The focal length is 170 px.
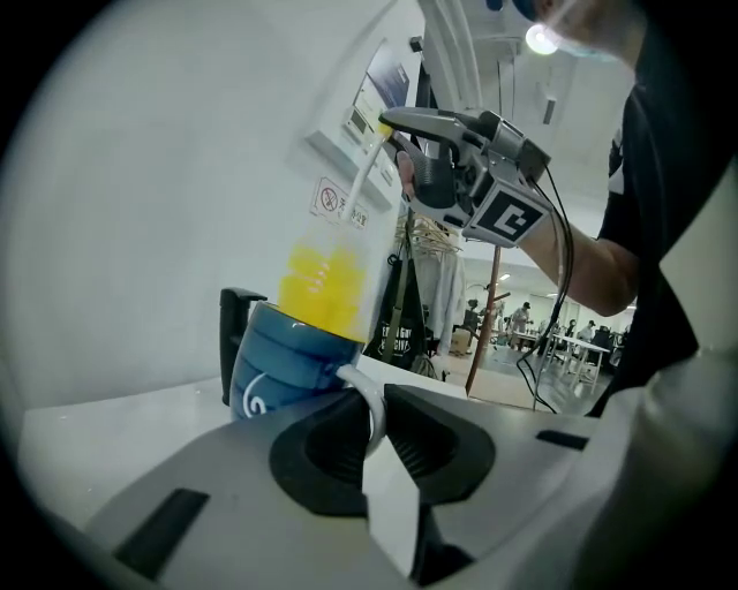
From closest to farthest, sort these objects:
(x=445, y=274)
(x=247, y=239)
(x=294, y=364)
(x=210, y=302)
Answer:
(x=294, y=364)
(x=210, y=302)
(x=247, y=239)
(x=445, y=274)

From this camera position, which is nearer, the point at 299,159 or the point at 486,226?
the point at 486,226

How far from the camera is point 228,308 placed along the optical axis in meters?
0.19

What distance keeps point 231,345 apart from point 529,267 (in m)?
5.67

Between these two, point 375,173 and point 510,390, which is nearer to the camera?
point 375,173

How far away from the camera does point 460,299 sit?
126.2cm

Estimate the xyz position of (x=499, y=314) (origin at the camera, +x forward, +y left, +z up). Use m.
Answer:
(3.709, -3.143, -0.407)

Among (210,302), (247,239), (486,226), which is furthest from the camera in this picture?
(247,239)

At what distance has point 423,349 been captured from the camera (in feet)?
2.11

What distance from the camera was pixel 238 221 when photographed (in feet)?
0.84

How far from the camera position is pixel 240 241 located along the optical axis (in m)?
0.27

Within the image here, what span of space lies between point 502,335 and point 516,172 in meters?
4.67

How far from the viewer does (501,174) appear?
0.10 m

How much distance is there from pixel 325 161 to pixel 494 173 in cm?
45.4

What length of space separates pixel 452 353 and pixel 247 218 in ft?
10.81

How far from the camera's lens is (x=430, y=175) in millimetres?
147

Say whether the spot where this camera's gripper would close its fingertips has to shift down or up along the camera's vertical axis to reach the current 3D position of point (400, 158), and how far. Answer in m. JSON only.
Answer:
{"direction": "up", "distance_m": 0.197}

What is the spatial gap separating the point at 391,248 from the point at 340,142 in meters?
0.45

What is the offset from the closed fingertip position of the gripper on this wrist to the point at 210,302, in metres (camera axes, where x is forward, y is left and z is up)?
(0.126, 0.284, 0.045)

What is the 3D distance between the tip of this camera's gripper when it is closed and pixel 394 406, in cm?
2.3

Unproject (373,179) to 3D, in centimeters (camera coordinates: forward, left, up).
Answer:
(50.7, -0.5, 38.9)

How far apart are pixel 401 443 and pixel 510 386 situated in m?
3.01

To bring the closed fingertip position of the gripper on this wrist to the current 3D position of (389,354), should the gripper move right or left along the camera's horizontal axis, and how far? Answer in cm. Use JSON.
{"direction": "right", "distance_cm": 5.8}

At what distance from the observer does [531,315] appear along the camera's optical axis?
11.562 feet

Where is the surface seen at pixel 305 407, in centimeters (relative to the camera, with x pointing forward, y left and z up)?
(7.1, 3.1, -5.1)

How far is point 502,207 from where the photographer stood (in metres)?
0.11

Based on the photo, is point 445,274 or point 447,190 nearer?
point 447,190
